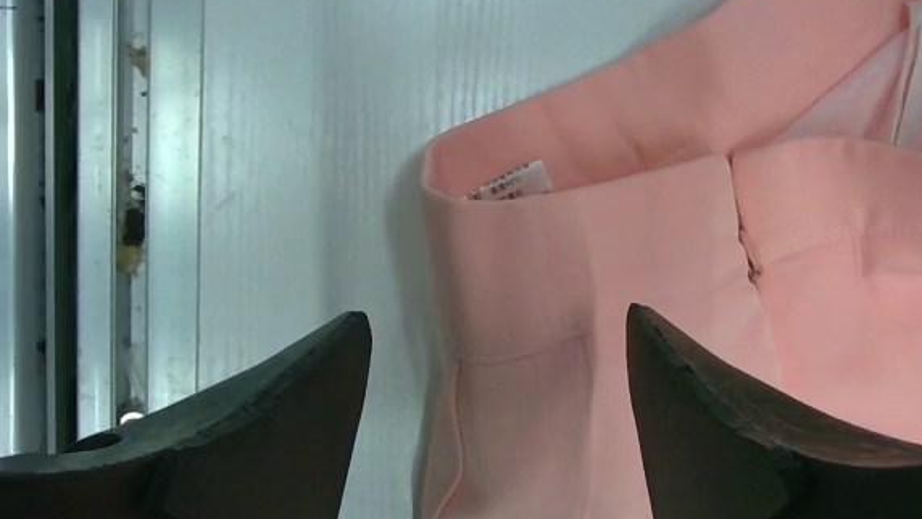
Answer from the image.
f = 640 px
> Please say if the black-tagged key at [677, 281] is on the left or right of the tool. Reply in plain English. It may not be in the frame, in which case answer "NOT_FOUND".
NOT_FOUND
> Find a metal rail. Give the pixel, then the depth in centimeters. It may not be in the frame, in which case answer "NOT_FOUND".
[97, 174], 17.3 centimetres
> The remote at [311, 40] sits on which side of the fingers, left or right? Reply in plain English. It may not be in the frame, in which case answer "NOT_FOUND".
NOT_FOUND
